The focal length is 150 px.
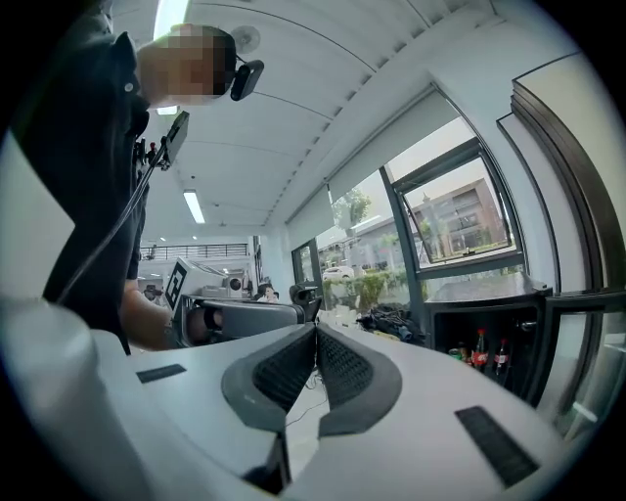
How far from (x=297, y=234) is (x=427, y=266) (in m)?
2.36

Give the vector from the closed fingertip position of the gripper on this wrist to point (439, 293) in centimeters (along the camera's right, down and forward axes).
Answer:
(48.7, 11.2, 35.6)

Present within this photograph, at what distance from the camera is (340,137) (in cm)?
136.5

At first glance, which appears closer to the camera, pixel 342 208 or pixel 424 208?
pixel 424 208

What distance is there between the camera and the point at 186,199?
1723mm

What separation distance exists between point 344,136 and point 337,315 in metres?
2.30

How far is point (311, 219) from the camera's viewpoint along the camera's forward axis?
2.50 m

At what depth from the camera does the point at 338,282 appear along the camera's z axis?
7.309 ft

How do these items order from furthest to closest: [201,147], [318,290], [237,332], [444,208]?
1. [318,290]
2. [201,147]
3. [444,208]
4. [237,332]

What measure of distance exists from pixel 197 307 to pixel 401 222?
1438 millimetres

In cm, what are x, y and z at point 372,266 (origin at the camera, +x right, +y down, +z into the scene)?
(68.0, 19.5, 170.6)

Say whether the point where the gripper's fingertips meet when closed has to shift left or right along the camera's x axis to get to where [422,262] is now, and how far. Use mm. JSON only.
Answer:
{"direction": "right", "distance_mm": 955}

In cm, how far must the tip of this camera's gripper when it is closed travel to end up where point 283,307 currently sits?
3.1

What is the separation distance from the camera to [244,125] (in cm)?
126.8

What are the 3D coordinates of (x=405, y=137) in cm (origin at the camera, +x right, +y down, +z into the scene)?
(82.4, -103.9, 103.6)

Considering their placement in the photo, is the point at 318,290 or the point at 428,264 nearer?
the point at 428,264

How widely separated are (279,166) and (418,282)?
2.35 meters

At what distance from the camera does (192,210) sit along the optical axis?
80.39 inches

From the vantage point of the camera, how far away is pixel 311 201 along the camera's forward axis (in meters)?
2.48

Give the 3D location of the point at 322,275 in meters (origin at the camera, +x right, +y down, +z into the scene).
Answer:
(0.116, 0.435, 2.543)

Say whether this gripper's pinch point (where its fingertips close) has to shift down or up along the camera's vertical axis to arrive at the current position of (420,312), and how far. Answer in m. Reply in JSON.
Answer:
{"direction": "down", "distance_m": 0.492}

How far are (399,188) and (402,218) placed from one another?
0.30 m

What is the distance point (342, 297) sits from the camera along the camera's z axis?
84.94 inches

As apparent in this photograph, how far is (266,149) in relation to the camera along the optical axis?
1.69 meters

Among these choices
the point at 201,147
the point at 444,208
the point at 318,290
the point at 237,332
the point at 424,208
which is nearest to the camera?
the point at 237,332

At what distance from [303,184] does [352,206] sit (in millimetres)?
873

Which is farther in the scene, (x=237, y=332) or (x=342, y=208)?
(x=342, y=208)
